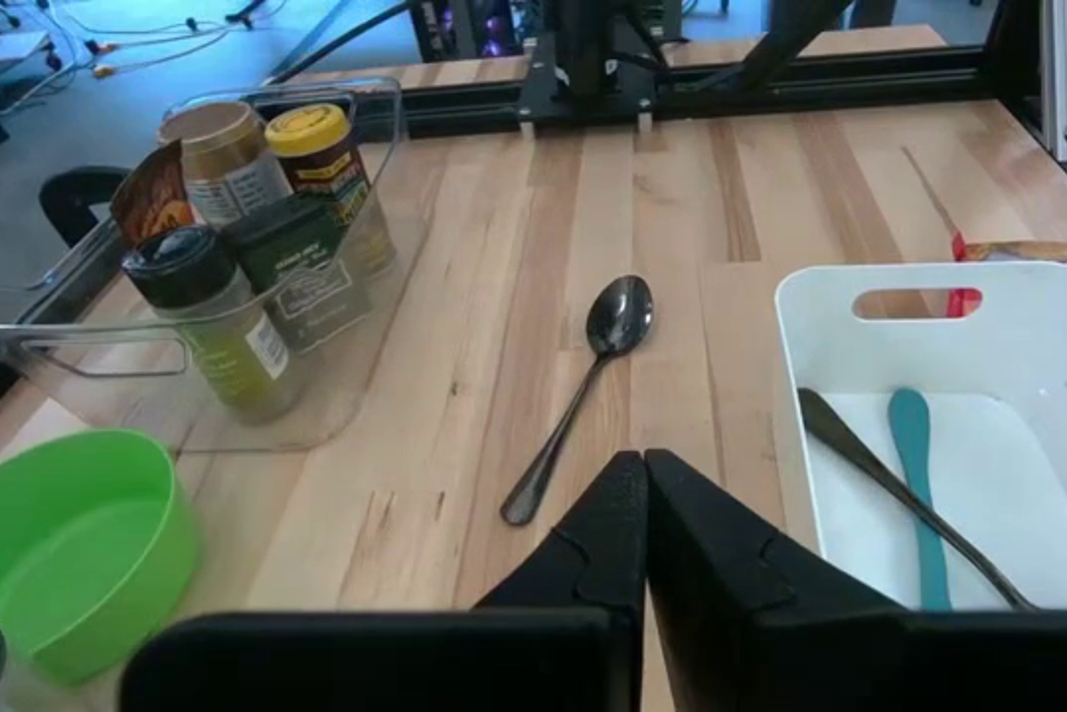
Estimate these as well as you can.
**A vertical line starts at the photo's centre and slides sideways. To cross the jar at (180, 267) before reaching a side edge, which way should it slide, right or left?**
Left.

**Scanning the photo from right to left, which object comes up first: the metal spoon at (619, 317) or the jar?**
The metal spoon.

**Interpolating halfway from the teal spoon at (909, 412) toward the metal spoon at (619, 317), is the new point to the right or left of where you started?**
Left.

**If paint floods the photo upward from the bottom, does the teal spoon at (909, 412) stay clear of it longer than the jar?**
No.

**Compared with the left side of the image, does the right side show more or less of the teal spoon at (909, 412)?**
More.

